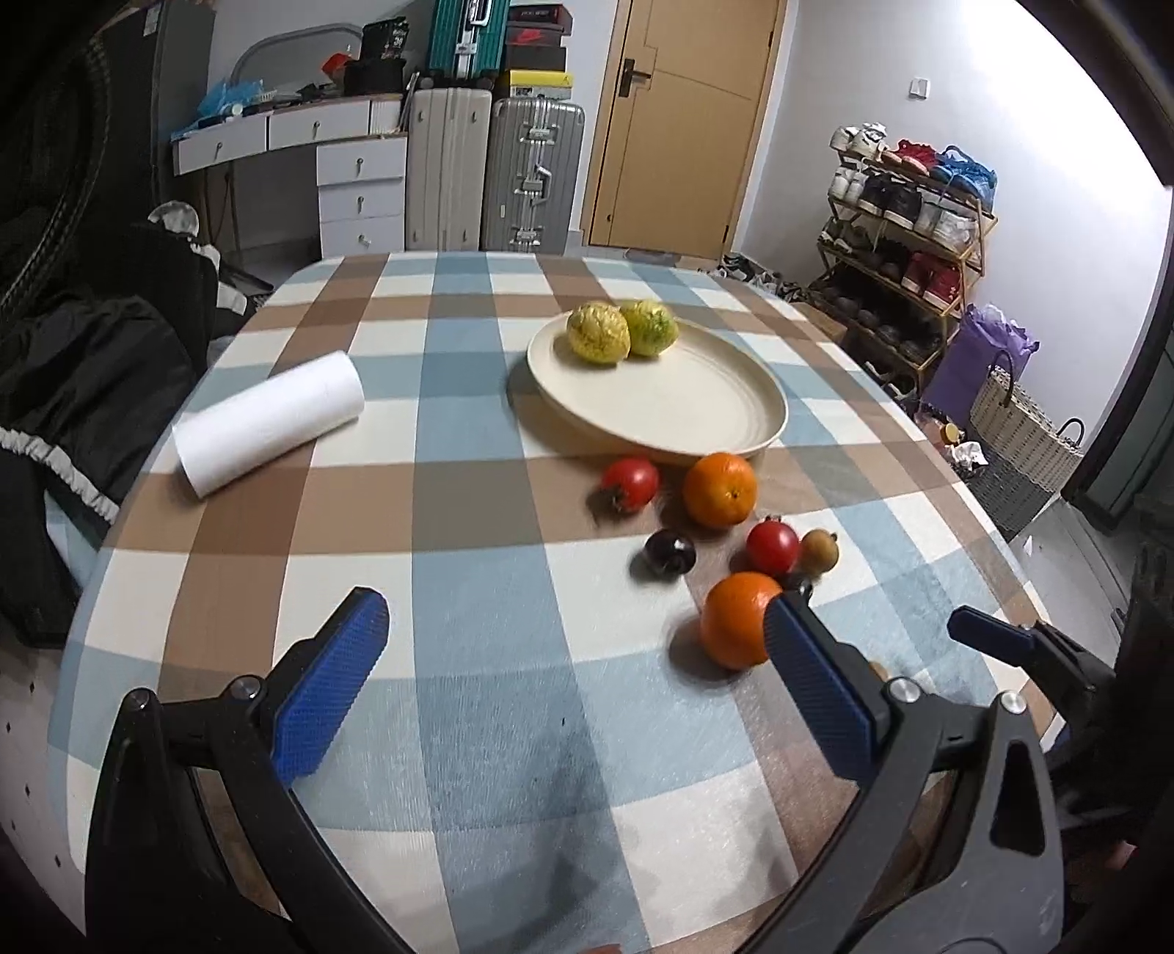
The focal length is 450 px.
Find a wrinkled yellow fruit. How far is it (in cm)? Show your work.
Location: (596, 329)
Edge pixels: (592, 302), (604, 364)
Size in pixels = √((604 - 592)² + (364 - 302)²) = 63 px
Actual size ≈ 5.2 cm
Depth = focal length × actual size / size in pixels = 450 × 5.2 / 63 = 37.1 cm
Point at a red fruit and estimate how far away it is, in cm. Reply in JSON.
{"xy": [772, 544], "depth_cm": 23.1}
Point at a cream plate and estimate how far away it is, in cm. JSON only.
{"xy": [698, 398], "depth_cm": 36.8}
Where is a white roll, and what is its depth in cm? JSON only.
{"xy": [303, 402], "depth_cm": 25.2}
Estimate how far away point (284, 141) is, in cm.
108.0
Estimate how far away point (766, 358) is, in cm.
46.7
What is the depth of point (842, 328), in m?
1.56
